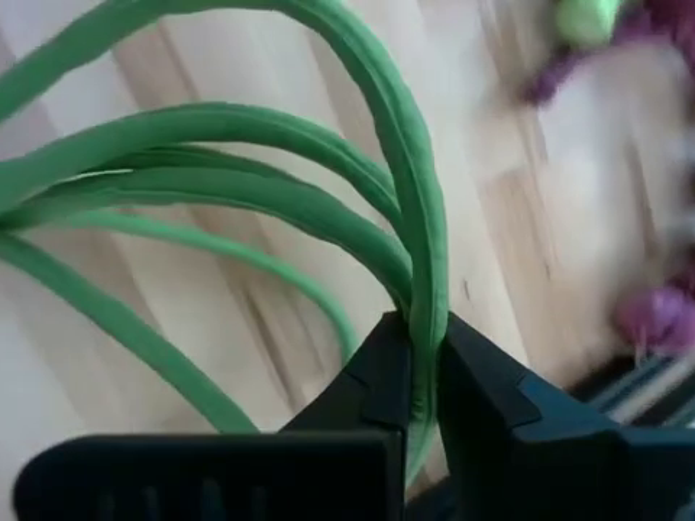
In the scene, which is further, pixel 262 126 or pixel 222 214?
pixel 222 214

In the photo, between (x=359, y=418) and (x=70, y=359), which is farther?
(x=70, y=359)

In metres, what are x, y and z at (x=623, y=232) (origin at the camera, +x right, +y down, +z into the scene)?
(0.185, -0.019, 0.300)

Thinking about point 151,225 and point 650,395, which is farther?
point 650,395

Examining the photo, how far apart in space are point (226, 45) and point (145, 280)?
107 mm

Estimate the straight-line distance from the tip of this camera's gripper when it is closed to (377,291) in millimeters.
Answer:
138

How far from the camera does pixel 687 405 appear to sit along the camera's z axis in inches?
12.58

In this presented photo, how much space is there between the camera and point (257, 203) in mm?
113

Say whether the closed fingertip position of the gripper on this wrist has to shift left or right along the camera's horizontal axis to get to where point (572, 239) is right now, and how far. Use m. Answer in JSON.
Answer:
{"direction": "right", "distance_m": 0.122}

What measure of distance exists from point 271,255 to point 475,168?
121mm

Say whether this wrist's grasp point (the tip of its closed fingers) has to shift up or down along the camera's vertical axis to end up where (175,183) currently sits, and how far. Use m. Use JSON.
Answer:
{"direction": "up", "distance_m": 0.038}

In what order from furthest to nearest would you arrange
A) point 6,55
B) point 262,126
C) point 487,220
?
1. point 487,220
2. point 6,55
3. point 262,126

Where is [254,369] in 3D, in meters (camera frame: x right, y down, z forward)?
(-0.044, 0.052, 0.229)

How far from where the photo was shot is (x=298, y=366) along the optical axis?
236 millimetres

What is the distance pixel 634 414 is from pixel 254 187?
0.320m

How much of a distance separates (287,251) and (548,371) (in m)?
0.184

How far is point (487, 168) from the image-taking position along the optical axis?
10.23 inches

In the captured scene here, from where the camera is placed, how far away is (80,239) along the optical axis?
0.656 feet

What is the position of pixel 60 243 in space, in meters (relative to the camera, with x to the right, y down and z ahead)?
(-0.115, -0.007, 0.198)

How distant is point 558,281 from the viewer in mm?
285

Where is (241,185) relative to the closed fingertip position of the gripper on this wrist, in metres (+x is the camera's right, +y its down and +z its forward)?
(-0.045, -0.036, 0.005)

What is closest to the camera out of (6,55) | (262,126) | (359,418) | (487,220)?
(359,418)

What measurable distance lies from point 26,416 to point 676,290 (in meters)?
0.354

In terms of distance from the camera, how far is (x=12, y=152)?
0.190 m

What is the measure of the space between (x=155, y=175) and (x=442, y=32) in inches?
7.23

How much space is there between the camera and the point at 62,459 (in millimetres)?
36

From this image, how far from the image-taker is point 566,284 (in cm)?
28.8
